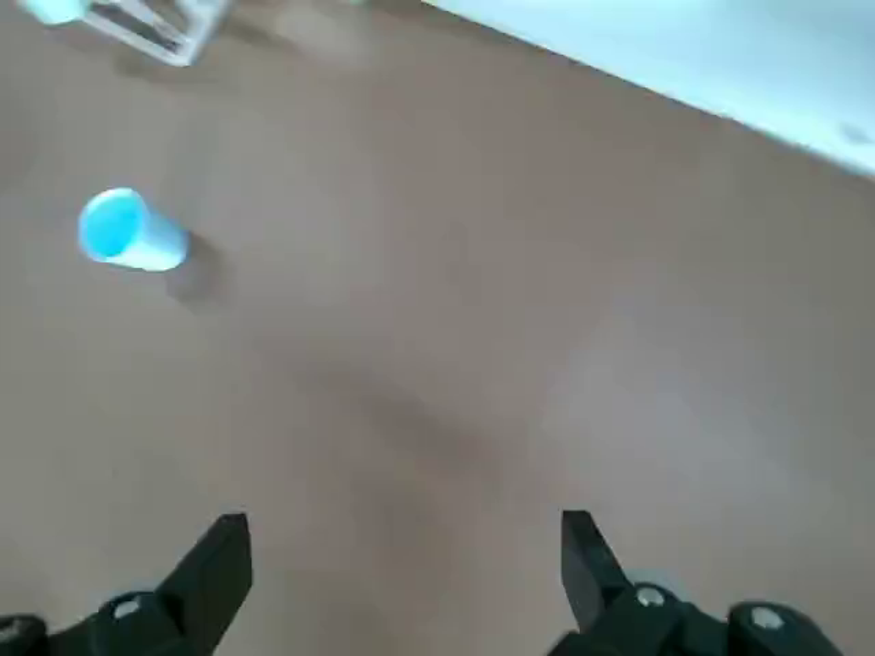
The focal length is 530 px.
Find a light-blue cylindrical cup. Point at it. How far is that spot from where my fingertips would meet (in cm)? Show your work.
Where the fingertips would meet: pixel (410, 515), depth ≈ 15.6 cm
Light-blue cylindrical cup: pixel (123, 233), depth ≈ 57.3 cm
Forward = object depth - fingertip depth = 57.3 - 15.6 = 41.7 cm
Right of the fingertips ≈ -33.5 cm
Down from the fingertips ≈ -16.1 cm
Straight-line distance = √(forward² + right² + down²) = √(41.7² + (-33.5)² + (-16.1)²) = 55.9 cm
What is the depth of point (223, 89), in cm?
63.6
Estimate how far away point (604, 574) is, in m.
0.107
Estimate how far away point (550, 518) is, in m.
0.483
